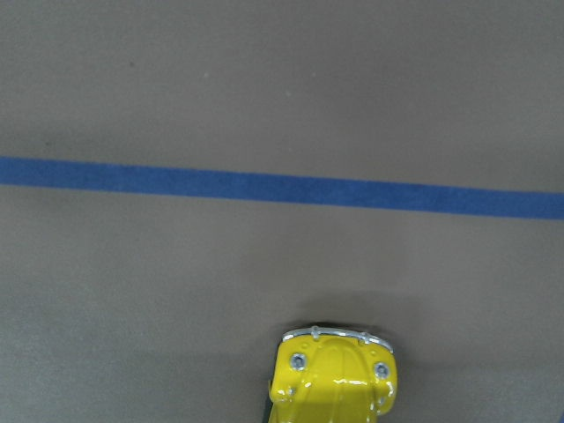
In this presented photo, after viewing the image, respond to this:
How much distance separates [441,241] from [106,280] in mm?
128

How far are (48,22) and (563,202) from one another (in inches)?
7.00

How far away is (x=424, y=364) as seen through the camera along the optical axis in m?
0.178

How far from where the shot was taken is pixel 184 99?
129 millimetres

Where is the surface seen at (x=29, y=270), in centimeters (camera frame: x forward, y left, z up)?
(15.6, 9.6, -2.2)

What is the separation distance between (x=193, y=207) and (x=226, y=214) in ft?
0.038

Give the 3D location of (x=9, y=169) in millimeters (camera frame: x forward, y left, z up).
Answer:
(138, 92, 15)

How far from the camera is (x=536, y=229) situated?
15.0cm

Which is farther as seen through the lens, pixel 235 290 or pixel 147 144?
pixel 235 290

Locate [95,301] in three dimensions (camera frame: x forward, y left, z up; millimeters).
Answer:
(162, 74, -35)

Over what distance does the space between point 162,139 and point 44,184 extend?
4.5cm

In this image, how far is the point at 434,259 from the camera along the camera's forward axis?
0.155 metres

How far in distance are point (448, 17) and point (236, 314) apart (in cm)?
12.7

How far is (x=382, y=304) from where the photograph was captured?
164 millimetres

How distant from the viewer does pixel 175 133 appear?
133mm

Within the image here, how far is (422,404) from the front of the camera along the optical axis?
18.8 cm

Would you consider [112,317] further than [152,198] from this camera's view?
Yes

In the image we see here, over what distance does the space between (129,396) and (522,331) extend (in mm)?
173

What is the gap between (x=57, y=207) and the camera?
0.474ft

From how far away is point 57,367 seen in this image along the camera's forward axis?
0.177 m
